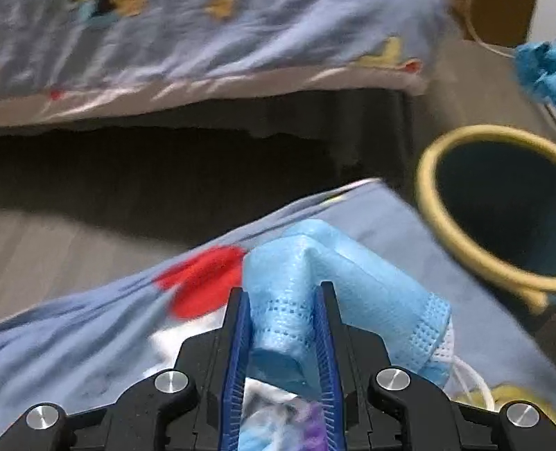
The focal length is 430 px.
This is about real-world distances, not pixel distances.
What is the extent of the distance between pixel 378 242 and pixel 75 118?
526 millimetres

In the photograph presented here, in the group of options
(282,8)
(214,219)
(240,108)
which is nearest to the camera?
(282,8)

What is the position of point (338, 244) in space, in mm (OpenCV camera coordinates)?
(20, 7, 140)

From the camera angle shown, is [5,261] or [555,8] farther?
[555,8]

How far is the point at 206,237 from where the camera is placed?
2.396 feet

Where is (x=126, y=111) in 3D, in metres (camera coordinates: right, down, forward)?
(-0.232, -0.172, 0.606)

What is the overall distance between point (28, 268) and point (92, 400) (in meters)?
0.48

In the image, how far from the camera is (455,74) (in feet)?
3.80

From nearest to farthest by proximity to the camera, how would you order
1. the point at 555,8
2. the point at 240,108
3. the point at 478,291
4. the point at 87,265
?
the point at 478,291 < the point at 240,108 < the point at 87,265 < the point at 555,8

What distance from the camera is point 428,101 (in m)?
1.04

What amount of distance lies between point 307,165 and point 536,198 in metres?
0.46

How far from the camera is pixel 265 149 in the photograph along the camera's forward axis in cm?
88.5

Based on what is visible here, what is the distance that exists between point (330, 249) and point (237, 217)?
0.64 metres

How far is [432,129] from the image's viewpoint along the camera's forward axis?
37.73 inches

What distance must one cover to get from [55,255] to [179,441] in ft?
2.43

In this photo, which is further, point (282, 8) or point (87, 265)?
point (87, 265)

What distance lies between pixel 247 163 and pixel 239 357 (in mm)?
782

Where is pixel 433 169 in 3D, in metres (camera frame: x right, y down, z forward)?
(0.173, -0.061, 0.450)

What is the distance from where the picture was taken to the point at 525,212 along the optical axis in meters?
0.55

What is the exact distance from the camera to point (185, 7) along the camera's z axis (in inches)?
20.83

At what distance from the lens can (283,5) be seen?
485 millimetres

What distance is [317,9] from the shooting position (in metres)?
0.46

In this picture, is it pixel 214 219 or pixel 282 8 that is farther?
pixel 214 219
